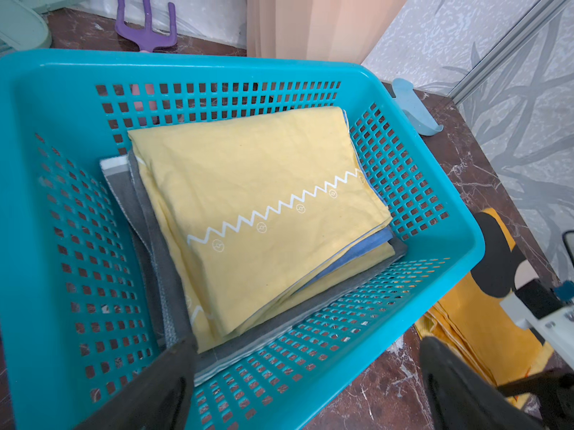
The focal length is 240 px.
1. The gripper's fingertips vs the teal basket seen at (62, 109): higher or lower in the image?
In the image, the gripper's fingertips appear lower than the teal basket seen at (62, 109).
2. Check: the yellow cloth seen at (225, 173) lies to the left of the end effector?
Yes.
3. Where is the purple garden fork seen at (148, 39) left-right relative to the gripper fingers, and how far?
Approximately 0.211 metres left.
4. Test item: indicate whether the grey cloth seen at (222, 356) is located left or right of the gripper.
I'm going with left.
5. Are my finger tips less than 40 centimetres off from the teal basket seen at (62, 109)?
Yes.
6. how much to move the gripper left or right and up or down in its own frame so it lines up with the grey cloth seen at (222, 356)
Go 0.067 metres left and 0.095 metres down.
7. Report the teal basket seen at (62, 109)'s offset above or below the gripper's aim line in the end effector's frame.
Go 0.073 metres up.
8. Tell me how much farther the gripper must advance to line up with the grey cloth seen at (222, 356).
Around 0.062 metres forward.
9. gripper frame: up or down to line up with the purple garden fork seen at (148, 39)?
It's up in the gripper's frame.
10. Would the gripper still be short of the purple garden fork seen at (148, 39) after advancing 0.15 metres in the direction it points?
Yes.
